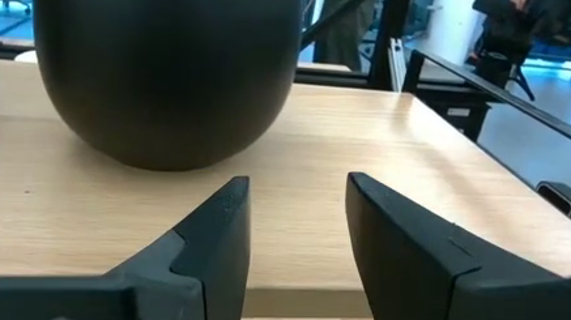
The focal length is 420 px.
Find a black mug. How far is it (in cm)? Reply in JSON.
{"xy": [167, 24], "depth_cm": 13.6}
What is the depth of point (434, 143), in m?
0.245
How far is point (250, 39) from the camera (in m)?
0.147
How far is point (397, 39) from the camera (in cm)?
77.8
